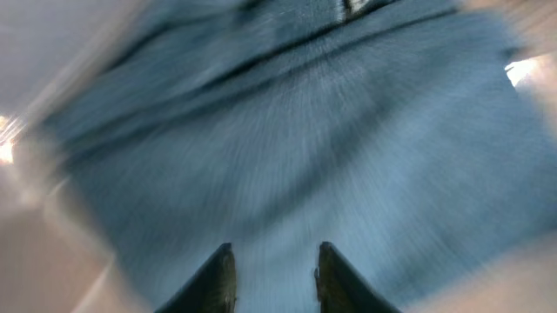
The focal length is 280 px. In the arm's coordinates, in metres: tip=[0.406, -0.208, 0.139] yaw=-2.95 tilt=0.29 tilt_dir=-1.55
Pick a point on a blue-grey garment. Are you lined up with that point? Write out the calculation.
Blue-grey garment: pixel (283, 127)
Where the gripper would land: (271, 177)
Offset right in the picture ≈ 0.009 m
Offset up in the picture ≈ 0.036 m
Picture right, in the arm's axes = (cos(yaw), sin(yaw)) = (cos(-2.95), sin(-2.95)) = (-0.982, -0.190)
Picture up, in the arm's axes = (-sin(yaw), cos(yaw)) = (0.190, -0.982)
Move = offset right · picture right + offset up · picture up = 0.009 · (-0.982, -0.190) + 0.036 · (0.190, -0.982) = (-0.002, -0.037) m
New position = tip + move = (0.406, -0.208) + (-0.002, -0.037) = (0.404, -0.245) m
Length of the move = √((-0.002)² + (-0.037)²) = 0.037 m
Lined up (within 0.02 m)? 0.037 ≥ 0.02, so no
